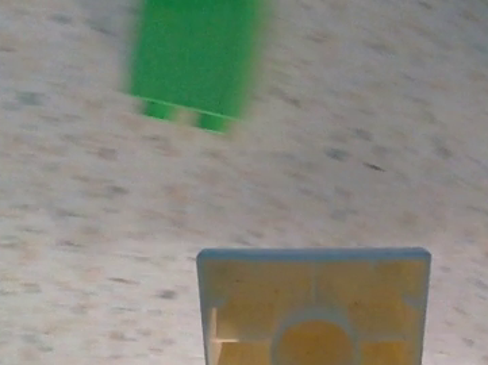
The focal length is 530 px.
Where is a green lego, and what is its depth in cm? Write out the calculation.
Location: (198, 37)
Edges: (138, 34), (254, 54)
Apparent span = sqrt((254 - 138)^2 + (54 - 34)^2) = 118 px
Real span ≈ 3.2 cm
Distance = focal length * real span / apparent span = 530 * 3.2 / 118 = 14.4 cm
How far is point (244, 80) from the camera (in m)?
0.15
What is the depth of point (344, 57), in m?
0.16
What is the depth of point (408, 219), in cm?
16.5
